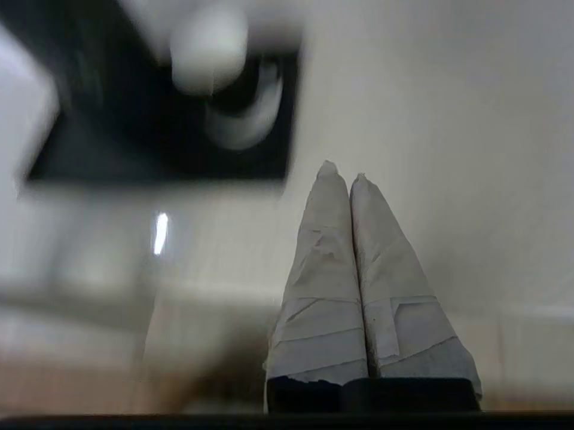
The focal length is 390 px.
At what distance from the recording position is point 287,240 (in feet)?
1.306

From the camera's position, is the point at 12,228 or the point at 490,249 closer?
the point at 490,249

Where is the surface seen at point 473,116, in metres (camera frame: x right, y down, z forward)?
(0.207, -0.110, 0.413)

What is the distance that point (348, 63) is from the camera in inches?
19.19

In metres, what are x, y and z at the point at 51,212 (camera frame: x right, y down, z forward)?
(-0.282, -0.002, 0.484)

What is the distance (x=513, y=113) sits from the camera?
1.323ft

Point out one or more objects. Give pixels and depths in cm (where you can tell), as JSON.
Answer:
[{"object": "tray", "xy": [110, 160], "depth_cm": 49.6}, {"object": "cup", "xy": [212, 48]}]

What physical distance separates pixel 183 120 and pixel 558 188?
1.406 ft

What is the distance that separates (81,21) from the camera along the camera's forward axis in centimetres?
40.4

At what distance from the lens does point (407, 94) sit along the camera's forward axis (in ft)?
1.463

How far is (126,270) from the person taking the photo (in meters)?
0.427

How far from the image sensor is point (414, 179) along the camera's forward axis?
395 millimetres

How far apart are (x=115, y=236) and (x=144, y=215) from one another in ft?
0.127

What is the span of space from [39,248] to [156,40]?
336 mm

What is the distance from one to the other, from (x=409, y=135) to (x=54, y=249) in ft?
1.383

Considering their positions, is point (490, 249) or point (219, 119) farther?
point (219, 119)

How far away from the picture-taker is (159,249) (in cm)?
42.9
